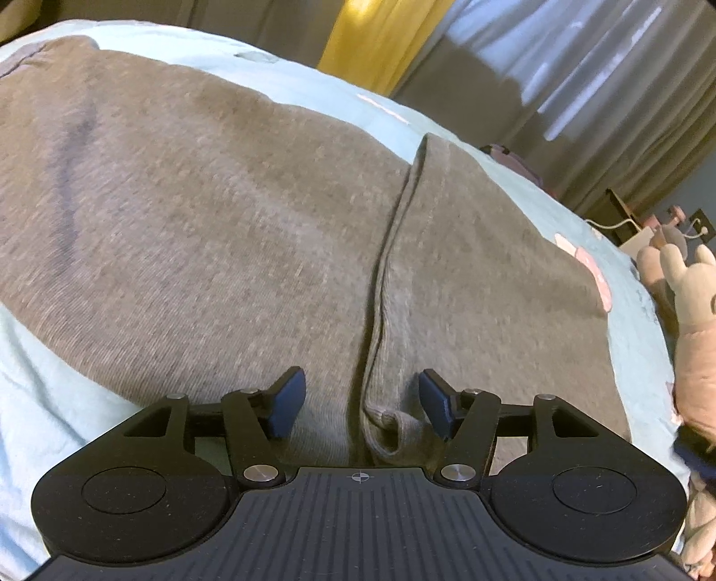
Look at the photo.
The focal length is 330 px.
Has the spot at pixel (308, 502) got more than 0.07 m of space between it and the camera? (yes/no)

no

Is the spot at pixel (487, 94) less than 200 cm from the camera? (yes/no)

yes

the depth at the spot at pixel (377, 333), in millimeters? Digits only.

158

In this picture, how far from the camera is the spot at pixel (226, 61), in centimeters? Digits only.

30.3

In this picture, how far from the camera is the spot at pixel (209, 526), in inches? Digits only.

1.7

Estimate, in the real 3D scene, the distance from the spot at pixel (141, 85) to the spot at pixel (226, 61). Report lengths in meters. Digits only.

0.181

